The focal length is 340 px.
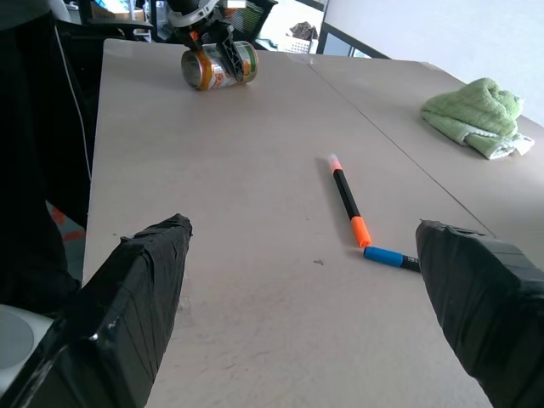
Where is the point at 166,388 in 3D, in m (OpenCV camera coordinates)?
(-0.056, 0.102, 0.182)

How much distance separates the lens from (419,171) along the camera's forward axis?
0.40 m

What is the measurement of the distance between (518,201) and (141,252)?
0.45m

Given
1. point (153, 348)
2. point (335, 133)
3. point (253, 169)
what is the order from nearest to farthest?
point (153, 348)
point (253, 169)
point (335, 133)

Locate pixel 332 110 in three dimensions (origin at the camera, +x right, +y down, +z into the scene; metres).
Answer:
(0.097, -0.140, 0.502)

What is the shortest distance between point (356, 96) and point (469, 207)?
28.7 centimetres

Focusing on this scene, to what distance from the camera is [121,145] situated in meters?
0.35

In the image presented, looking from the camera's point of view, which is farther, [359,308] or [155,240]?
[359,308]

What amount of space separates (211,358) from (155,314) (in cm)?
14.3

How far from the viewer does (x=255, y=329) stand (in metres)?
0.22

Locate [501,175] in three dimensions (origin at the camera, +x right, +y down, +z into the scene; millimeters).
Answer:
(305, -37, 430)

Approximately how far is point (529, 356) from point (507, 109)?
538mm

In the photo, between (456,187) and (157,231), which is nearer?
(157,231)

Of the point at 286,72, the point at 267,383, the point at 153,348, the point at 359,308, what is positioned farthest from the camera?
the point at 286,72

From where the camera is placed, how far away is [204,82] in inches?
18.27

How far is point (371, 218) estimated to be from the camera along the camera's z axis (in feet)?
1.04

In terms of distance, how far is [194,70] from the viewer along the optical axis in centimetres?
46.3

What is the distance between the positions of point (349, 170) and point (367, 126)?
13.7 centimetres

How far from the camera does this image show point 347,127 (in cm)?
46.5

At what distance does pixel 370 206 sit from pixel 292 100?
24.2 cm

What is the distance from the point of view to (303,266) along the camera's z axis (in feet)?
0.86

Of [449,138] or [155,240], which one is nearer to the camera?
[155,240]

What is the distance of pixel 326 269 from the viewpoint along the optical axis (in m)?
0.26
